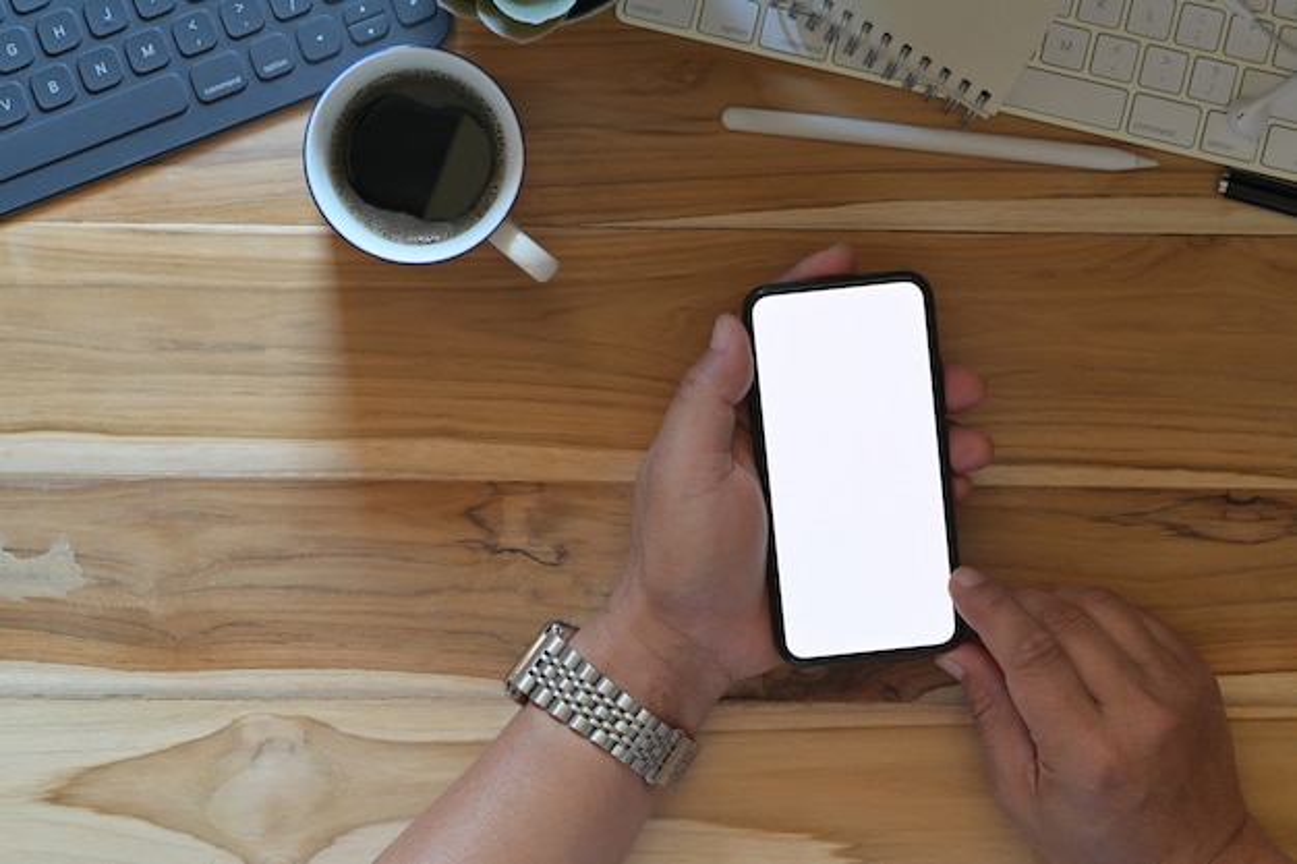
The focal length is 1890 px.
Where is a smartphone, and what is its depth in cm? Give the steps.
Position in the image: (852, 465)
Edges: (840, 278), (869, 651)
Size in the image = √((869 − 840)² + (651 − 278)²) = 374 px
Actual size ≈ 14.5 cm
Depth = focal length × actual size ÷ size in the image = 1890 × 14.5 ÷ 374 = 73.3 cm
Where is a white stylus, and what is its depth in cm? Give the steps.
Position in the image: (933, 141)
Edges: (722, 117), (1153, 162)
Size in the image = √((1153 − 722)² + (162 − 117)²) = 433 px
Actual size ≈ 16.6 cm
Depth = focal length × actual size ÷ size in the image = 1890 × 16.6 ÷ 433 = 72.5 cm
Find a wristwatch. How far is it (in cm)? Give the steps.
Position in the image: (597, 707)
Edges: (527, 653), (682, 771)
Size in the image = √((682 − 527)² + (771 − 653)²) = 195 px
Actual size ≈ 7.4 cm
Depth = focal length × actual size ÷ size in the image = 1890 × 7.4 ÷ 195 = 71.7 cm
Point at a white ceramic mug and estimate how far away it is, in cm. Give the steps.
Position in the image: (371, 216)
Edges: (322, 94), (556, 264)
Size in the image = √((556 − 322)² + (264 − 94)²) = 289 px
Actual size ≈ 10.5 cm
Depth = focal length × actual size ÷ size in the image = 1890 × 10.5 ÷ 289 = 68.7 cm
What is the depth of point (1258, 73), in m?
0.715
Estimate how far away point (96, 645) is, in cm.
72.9
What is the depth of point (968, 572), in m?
0.722
